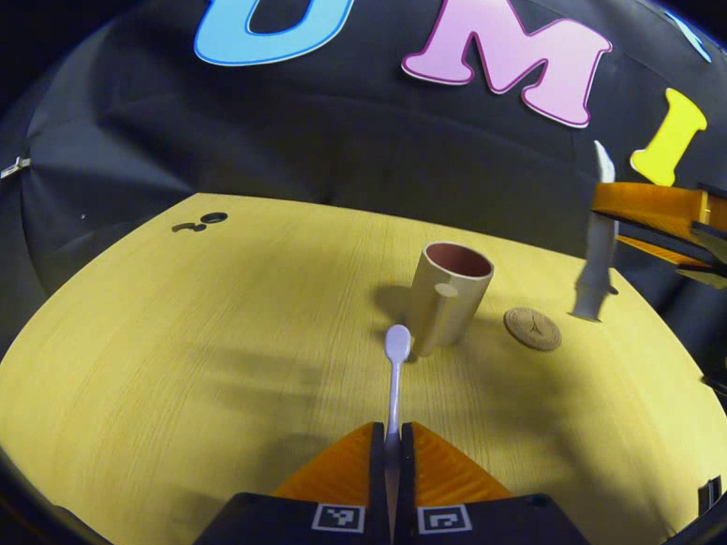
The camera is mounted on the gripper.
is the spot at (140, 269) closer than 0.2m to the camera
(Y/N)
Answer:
N
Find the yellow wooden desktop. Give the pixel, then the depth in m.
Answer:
(192, 355), 0.245m
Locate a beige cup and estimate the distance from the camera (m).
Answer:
(450, 298), 0.240m
